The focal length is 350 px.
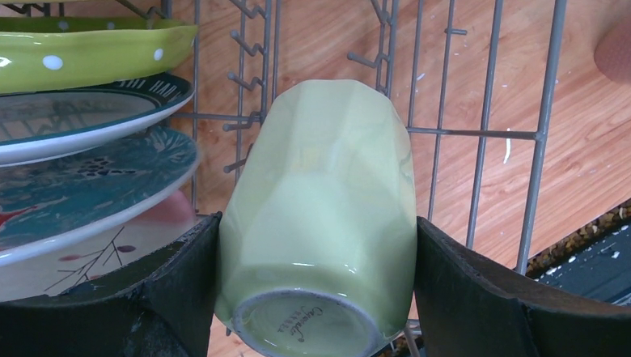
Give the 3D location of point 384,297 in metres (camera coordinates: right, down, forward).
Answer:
(0.020, 0.035, 0.102)

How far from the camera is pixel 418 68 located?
0.324 metres

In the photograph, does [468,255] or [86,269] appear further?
[86,269]

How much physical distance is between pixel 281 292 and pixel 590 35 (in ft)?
1.236

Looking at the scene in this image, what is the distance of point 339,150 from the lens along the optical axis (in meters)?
0.123

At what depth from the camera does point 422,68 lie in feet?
1.062

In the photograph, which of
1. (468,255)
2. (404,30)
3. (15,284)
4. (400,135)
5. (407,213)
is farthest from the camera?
(404,30)

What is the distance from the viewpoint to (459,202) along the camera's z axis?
0.340 meters

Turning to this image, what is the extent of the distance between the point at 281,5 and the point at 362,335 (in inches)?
11.87

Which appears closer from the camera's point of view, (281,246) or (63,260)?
(281,246)

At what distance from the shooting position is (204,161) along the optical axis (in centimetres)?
34.5

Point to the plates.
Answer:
[62,156]

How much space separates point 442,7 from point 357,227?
0.952 ft

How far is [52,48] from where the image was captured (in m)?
0.152

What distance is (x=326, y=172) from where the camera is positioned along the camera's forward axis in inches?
4.48

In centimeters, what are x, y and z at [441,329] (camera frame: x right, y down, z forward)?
(3.8, 4.5, 10.3)

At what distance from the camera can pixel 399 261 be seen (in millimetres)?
110

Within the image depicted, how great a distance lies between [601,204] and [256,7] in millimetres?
379
